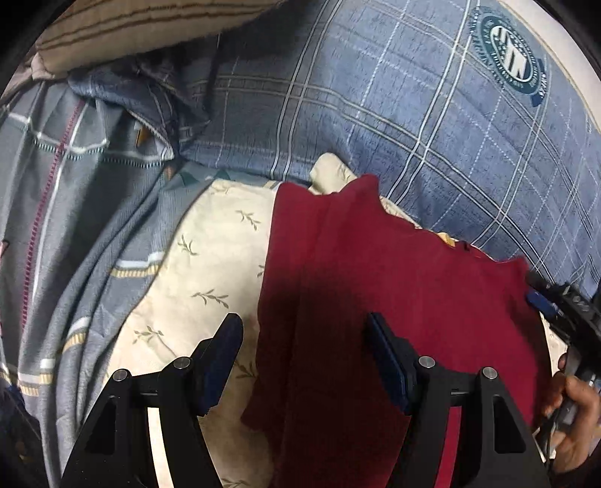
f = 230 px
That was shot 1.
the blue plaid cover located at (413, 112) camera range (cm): 20.4
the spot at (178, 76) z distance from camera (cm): 18.1
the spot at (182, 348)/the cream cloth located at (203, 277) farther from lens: cream cloth located at (203, 277)
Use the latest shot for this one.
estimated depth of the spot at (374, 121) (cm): 21.6
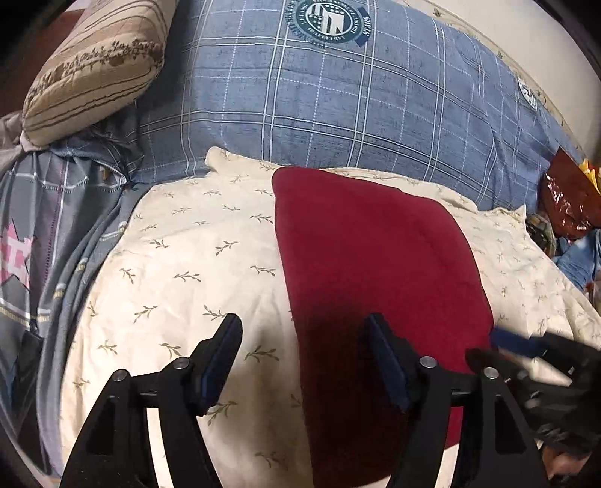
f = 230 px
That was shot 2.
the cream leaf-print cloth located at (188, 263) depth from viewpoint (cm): 21.4
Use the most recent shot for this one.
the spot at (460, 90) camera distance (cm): 32.8
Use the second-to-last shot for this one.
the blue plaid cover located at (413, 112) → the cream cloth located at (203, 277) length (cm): 27.0
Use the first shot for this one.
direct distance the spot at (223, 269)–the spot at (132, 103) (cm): 21.5
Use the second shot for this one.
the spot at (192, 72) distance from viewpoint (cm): 28.6
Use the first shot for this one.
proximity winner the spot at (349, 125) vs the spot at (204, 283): spot at (204, 283)
